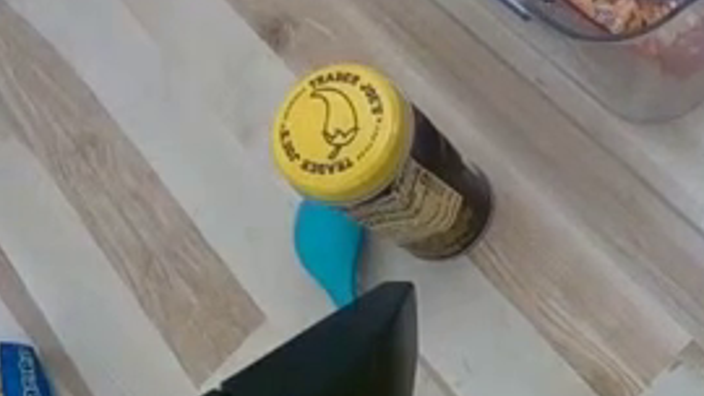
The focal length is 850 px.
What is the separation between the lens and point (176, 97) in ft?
1.577

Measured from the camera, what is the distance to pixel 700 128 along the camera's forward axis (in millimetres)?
345

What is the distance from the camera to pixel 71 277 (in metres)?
0.475

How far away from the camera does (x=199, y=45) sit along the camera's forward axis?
484 millimetres

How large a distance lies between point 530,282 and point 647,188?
65mm

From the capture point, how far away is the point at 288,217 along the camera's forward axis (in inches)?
16.80

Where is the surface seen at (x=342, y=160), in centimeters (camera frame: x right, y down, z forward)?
(-0.2, -1.3, 29.1)

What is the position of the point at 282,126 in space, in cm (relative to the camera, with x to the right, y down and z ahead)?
(-2.2, -2.5, 30.5)

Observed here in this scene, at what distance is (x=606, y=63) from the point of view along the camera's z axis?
0.341m

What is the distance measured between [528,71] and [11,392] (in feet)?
0.919

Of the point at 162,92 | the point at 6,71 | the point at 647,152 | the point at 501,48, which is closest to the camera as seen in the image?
the point at 647,152

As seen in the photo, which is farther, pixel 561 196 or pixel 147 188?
pixel 147 188

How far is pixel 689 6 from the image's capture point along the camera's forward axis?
312 mm

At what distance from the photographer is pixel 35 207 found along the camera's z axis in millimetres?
501

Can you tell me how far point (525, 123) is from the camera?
0.384 m

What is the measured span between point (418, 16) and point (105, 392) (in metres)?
0.237

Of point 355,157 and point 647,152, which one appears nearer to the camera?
point 355,157

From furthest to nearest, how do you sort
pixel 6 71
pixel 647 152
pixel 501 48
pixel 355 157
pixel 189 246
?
pixel 6 71 → pixel 189 246 → pixel 501 48 → pixel 647 152 → pixel 355 157

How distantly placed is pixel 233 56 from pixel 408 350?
1.271 ft

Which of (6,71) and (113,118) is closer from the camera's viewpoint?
(113,118)

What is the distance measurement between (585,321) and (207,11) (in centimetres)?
27.3

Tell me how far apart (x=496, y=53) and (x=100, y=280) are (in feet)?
0.759

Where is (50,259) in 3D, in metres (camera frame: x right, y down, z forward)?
(-0.152, 0.032, 0.485)
